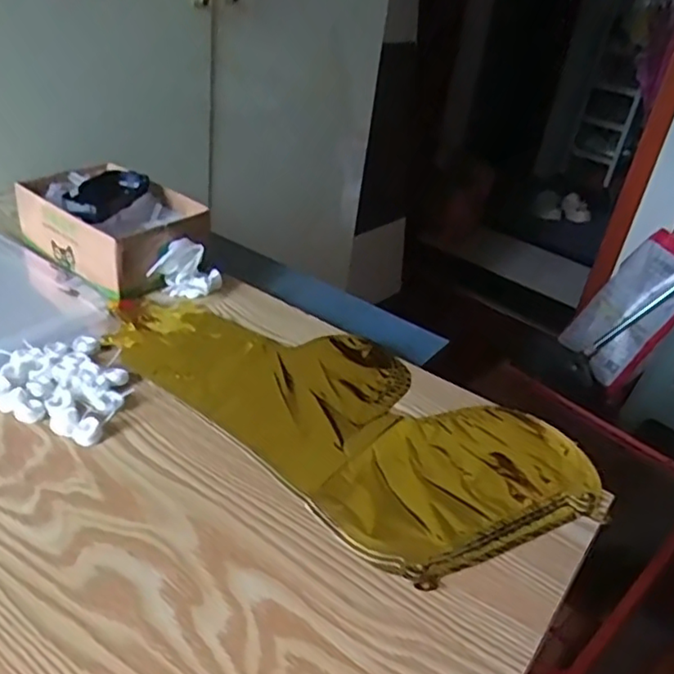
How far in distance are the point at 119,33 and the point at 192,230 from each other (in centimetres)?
53.2

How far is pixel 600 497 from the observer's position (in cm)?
49.4

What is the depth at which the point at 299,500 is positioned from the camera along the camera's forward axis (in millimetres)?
454

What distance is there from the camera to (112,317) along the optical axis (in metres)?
0.623

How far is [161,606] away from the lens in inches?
14.71

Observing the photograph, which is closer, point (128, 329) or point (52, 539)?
point (52, 539)

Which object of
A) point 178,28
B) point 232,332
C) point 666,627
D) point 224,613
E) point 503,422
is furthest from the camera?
point 178,28

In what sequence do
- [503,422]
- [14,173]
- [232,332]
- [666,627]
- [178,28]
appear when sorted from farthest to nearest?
[14,173] > [178,28] > [666,627] > [232,332] > [503,422]

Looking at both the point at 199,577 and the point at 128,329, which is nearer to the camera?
the point at 199,577

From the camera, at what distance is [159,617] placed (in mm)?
368

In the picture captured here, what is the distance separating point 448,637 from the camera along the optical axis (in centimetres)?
37.8

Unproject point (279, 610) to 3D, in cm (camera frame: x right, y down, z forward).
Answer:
(-3.4, 16.3, 37.9)

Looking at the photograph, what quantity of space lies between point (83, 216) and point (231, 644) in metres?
0.465

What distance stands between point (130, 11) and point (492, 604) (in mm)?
1000

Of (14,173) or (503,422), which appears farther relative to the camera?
(14,173)

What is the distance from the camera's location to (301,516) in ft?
1.453

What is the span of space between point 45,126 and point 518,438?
99.8cm

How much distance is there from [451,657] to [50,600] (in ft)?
0.769

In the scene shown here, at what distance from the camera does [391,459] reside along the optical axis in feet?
1.590

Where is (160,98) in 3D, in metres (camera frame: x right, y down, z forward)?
(-0.309, -0.418, 1.118)

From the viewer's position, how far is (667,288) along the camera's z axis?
2231 mm

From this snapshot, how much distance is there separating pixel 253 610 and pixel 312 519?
0.080 meters

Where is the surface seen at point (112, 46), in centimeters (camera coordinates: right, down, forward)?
(-36.8, -47.7, 104.6)
